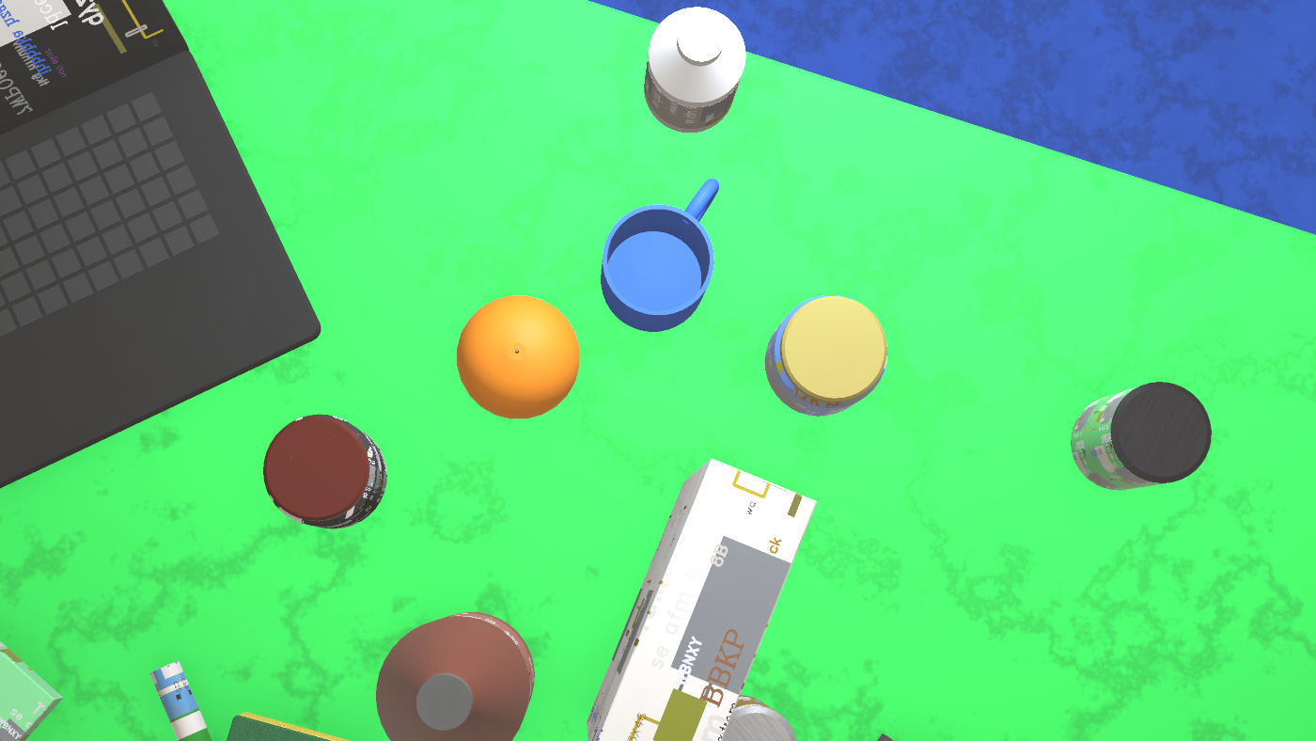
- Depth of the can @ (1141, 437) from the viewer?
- 140 cm
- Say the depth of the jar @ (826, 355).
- 142 cm
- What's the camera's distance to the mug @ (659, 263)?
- 152 cm
